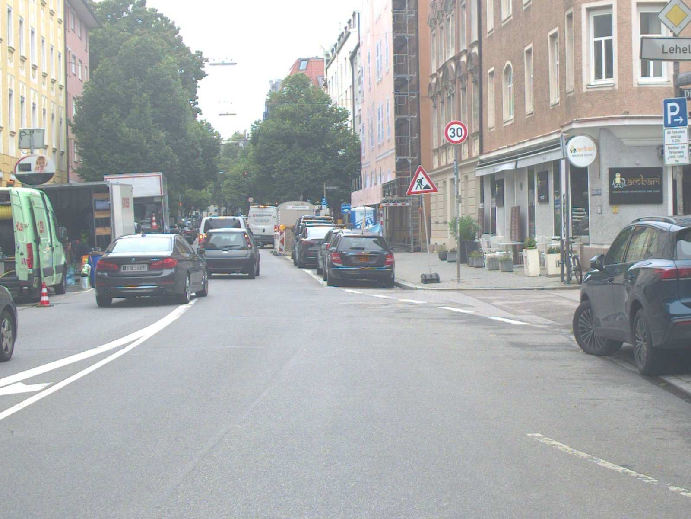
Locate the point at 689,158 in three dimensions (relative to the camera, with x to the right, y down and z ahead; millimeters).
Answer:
(8562, -2482, 36801)

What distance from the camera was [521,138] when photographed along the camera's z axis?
5037 cm

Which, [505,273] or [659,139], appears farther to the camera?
[505,273]

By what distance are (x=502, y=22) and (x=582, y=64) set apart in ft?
50.6

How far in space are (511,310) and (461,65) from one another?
36069mm

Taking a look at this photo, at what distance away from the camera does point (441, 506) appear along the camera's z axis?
8284 millimetres

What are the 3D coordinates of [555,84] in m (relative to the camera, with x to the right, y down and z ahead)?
(6.24, -5.17, 44.00)

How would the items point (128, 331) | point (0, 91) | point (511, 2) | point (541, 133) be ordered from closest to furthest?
point (128, 331)
point (541, 133)
point (511, 2)
point (0, 91)

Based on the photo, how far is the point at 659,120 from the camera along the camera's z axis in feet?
120

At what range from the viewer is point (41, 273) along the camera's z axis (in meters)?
32.4

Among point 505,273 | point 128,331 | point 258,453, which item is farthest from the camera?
point 505,273

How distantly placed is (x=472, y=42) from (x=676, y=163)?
24321 mm

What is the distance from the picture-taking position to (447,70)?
68655mm

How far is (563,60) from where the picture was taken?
4280 centimetres

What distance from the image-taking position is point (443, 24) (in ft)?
225

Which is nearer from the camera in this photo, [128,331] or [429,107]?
[128,331]

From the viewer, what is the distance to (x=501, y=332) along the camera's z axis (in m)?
22.0

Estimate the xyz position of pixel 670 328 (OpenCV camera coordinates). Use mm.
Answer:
(3220, 679, 14638)

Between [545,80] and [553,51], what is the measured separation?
96.0 inches

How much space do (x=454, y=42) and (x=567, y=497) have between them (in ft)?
192

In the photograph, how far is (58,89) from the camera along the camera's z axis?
78679 millimetres

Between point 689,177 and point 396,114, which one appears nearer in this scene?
point 689,177

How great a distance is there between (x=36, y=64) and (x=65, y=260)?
122ft
